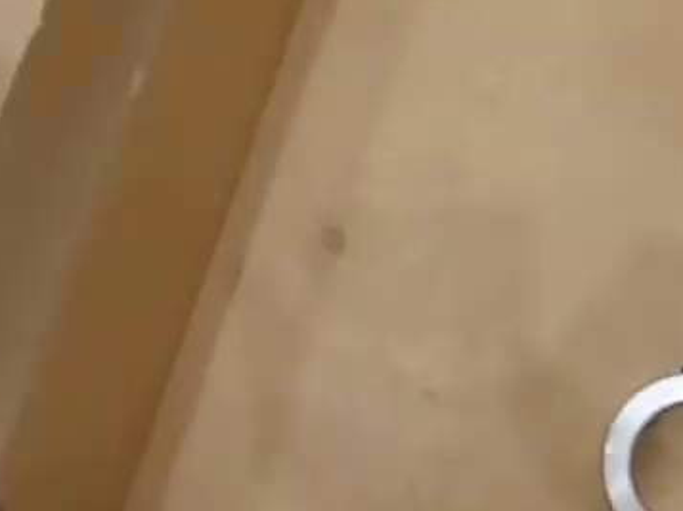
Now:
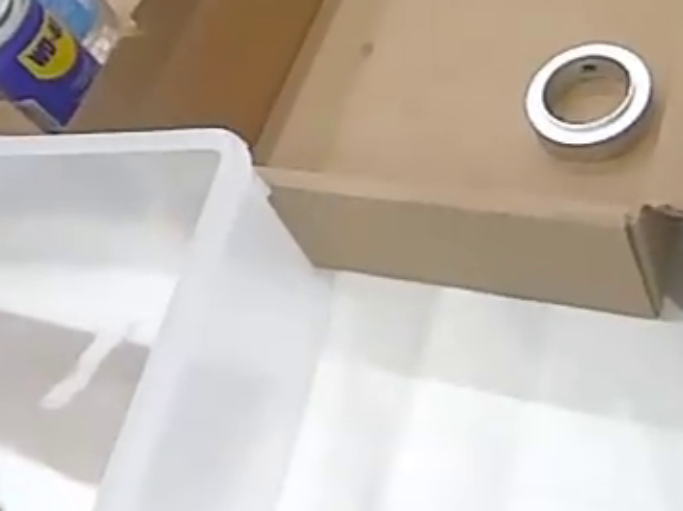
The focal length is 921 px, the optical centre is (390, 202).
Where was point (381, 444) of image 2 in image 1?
out of view
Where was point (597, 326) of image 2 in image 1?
out of view
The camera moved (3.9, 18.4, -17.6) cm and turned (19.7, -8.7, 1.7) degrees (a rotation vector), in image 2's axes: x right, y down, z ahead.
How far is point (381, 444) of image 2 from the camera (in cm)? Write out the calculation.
Same point in image 1: out of view, so can't triangulate
Depth ≈ 33.3 cm
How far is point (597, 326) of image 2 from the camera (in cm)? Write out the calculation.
Same point in image 1: out of view, so can't triangulate
Depth ≈ 32.7 cm
